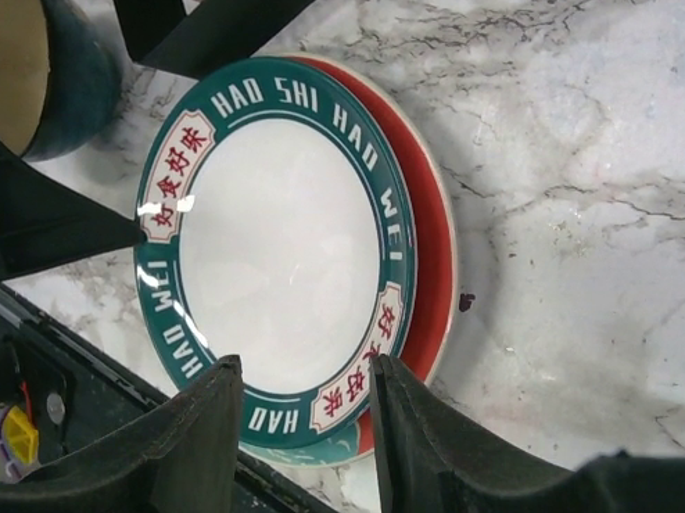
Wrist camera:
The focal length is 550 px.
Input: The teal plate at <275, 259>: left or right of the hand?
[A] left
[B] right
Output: A
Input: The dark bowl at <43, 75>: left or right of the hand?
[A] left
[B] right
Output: A
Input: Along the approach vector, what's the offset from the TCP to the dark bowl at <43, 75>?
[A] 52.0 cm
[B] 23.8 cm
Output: B
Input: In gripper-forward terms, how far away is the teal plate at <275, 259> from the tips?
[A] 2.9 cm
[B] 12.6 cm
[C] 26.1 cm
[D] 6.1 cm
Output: B
